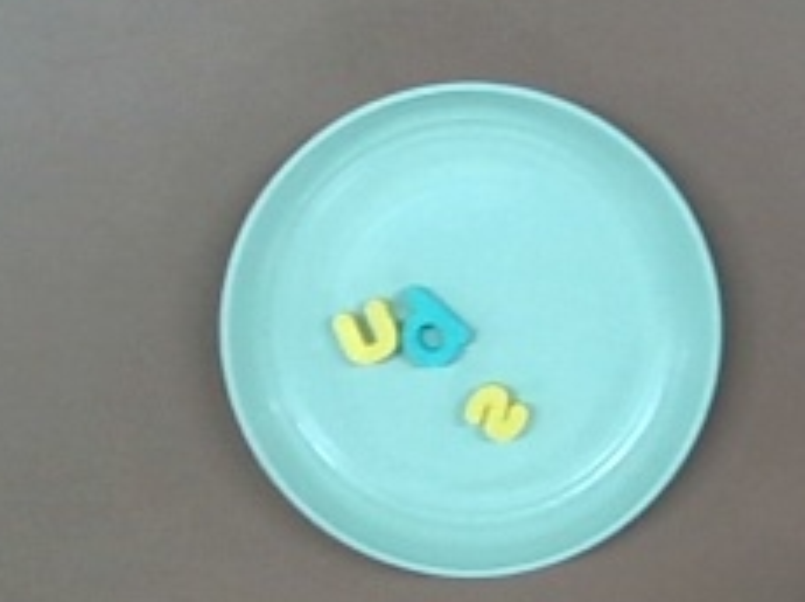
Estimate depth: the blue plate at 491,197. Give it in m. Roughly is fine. approx. 0.55 m
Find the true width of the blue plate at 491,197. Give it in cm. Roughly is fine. approx. 20 cm
